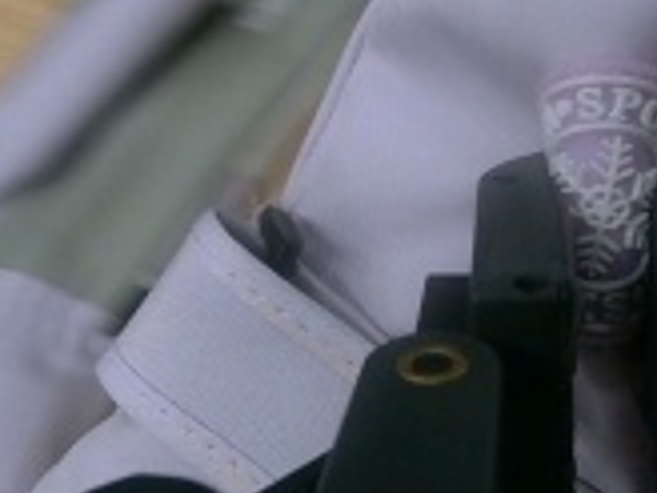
The z-distance from the camera to the spot at pixel (x=42, y=454) is 9 inches.
Relative to the camera, the spot at pixel (x=10, y=458) is deeper than the spot at pixel (x=218, y=438) by 4 inches.
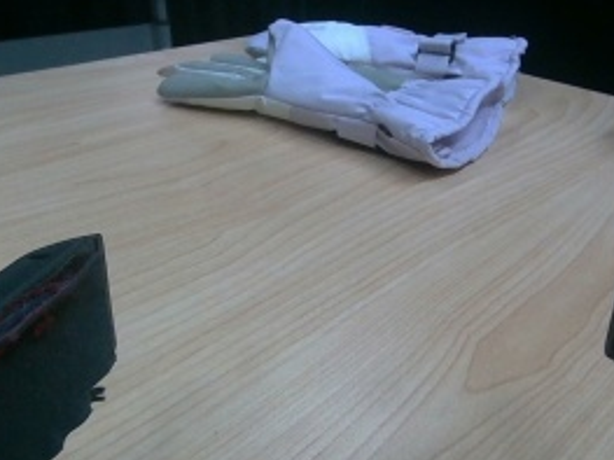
The z-distance from the camera to the spot at pixel (x=412, y=145) is 11 inches.
Relative to the camera, the spot at pixel (x=99, y=82) is deeper than the spot at pixel (x=47, y=171) by 6 inches.
